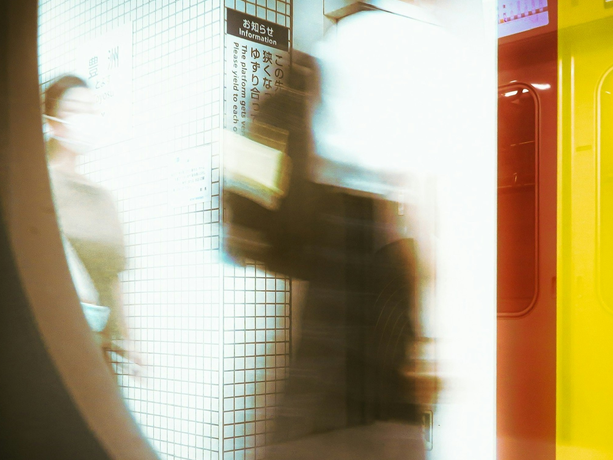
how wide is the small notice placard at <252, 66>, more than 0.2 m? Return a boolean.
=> False
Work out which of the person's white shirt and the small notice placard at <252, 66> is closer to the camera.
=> the person's white shirt
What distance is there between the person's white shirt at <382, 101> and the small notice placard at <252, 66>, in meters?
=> It comes to 0.51 m.
